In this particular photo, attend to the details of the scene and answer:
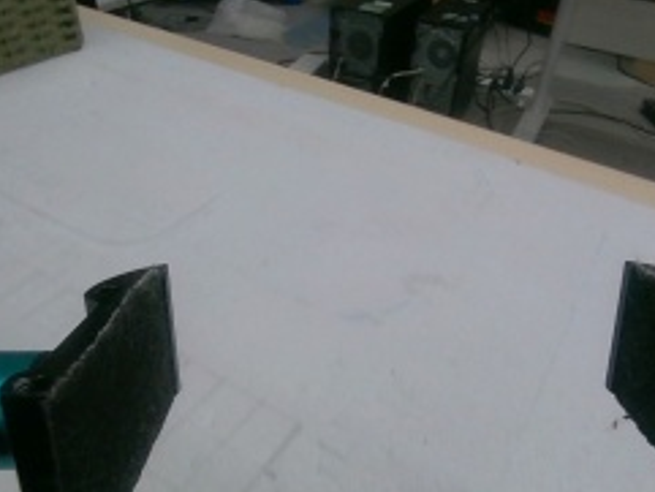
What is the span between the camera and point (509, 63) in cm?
242.9

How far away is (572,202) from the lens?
1.223 feet

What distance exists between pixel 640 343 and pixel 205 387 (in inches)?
7.34

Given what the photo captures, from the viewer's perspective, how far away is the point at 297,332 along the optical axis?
0.271m

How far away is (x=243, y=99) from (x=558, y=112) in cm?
187.7

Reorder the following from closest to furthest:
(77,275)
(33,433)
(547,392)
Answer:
(33,433) < (547,392) < (77,275)

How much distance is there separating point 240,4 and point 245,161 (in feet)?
8.350

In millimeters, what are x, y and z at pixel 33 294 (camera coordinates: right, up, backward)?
(-140, -24, -281)

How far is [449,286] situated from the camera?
30.2 centimetres

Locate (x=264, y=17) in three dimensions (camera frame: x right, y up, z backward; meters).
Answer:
(-0.275, 1.008, -2.666)

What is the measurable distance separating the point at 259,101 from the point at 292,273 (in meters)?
0.207

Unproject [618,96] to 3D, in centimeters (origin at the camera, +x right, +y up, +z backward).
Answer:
(109.3, 56.0, -223.5)

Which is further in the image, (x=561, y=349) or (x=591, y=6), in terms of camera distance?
(x=591, y=6)

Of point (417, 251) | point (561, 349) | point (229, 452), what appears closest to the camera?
point (229, 452)

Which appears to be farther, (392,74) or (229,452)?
(392,74)

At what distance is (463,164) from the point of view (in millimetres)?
405

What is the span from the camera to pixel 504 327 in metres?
0.282

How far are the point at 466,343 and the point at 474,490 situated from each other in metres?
0.075

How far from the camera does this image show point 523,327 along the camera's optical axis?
0.282 metres

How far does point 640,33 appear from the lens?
1.668 m

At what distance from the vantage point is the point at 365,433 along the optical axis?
229 millimetres

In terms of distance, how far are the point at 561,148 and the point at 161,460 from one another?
1.887m

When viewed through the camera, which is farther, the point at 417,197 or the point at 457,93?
the point at 457,93
